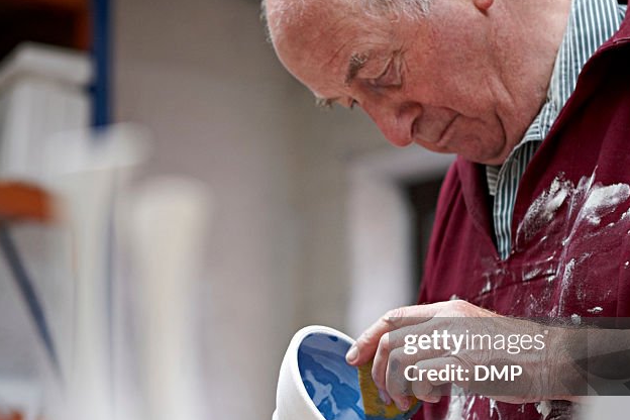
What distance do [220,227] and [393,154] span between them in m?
0.58

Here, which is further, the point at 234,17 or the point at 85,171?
the point at 234,17

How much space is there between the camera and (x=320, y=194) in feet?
13.3

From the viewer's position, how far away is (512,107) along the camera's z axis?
1541 millimetres

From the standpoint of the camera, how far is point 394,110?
155cm

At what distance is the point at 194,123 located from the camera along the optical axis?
12.9 feet

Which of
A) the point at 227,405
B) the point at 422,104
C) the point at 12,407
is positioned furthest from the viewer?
the point at 227,405

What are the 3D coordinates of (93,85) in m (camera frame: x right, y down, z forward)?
(-0.54, -0.30, 3.07)

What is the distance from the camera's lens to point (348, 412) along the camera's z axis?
1.24 meters

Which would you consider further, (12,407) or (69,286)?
(12,407)

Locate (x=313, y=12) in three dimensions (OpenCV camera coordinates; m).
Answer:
(0.00, -0.23, 1.48)

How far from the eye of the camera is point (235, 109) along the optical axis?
406 cm

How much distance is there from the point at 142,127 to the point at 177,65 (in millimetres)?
263

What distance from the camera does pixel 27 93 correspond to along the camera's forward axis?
2898mm

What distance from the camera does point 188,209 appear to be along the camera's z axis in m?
0.63

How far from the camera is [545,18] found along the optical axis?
1.56m

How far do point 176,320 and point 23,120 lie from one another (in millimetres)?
2354

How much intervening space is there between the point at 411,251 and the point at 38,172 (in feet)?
4.91

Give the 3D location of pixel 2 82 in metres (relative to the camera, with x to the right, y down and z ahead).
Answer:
(-0.73, -0.30, 2.94)

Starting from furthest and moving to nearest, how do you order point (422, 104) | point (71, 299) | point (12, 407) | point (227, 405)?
point (227, 405) → point (12, 407) → point (422, 104) → point (71, 299)

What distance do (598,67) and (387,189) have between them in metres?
2.55

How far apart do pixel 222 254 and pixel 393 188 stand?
0.58 meters

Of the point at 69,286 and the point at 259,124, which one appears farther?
the point at 259,124
